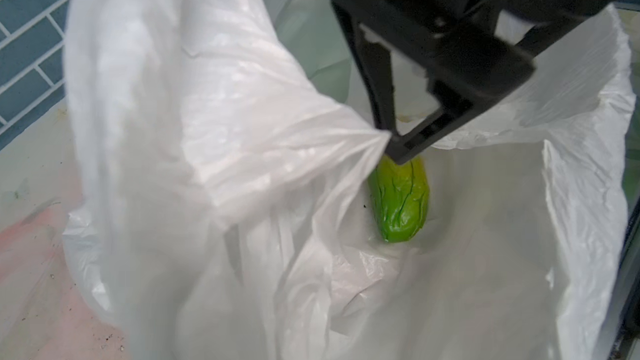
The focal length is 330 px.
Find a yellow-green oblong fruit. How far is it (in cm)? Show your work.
Pixel: (400, 187)
Edges: (372, 202), (428, 191)
Apparent size = sqrt((428 - 372)^2 + (202 - 191)^2) = 57 px
Physical size: about 4.5 cm
Distance = focal length * physical size / apparent size = 330 * 4.5 / 57 = 26.1 cm
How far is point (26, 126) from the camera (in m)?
0.555
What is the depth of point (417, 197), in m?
0.267
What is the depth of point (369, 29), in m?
0.095
